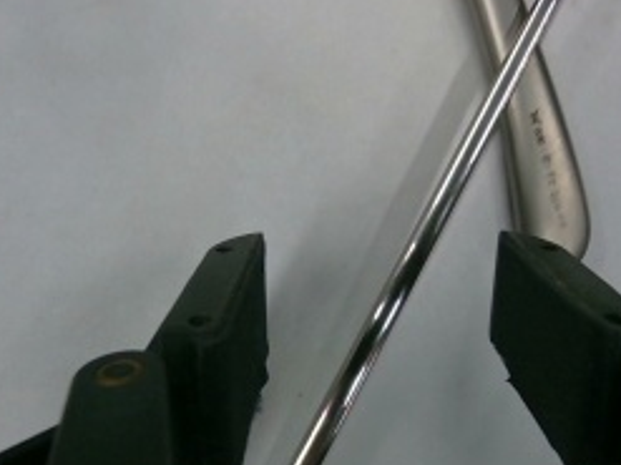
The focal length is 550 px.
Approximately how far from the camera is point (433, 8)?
133 millimetres

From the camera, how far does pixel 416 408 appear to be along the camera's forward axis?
0.135 m

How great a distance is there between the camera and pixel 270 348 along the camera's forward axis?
13.3 cm

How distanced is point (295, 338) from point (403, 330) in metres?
0.027

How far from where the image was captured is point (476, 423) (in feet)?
0.443

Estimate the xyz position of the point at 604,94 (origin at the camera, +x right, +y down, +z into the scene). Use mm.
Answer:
(75, -35, 134)

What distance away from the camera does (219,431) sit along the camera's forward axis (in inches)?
2.80

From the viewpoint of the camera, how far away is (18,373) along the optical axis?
0.132 metres

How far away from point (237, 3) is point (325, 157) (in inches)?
1.66

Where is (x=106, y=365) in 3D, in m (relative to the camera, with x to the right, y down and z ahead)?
(-0.025, 0.017, 0.069)

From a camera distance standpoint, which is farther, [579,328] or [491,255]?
[491,255]

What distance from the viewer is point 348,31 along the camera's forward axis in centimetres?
13.3

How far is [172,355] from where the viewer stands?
0.070 meters

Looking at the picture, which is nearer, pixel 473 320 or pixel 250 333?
pixel 250 333

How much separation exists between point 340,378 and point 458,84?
0.078 m

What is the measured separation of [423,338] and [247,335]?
6.4 centimetres

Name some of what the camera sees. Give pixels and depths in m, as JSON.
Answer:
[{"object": "thin metal chopstick", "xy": [433, 209], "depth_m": 0.134}]
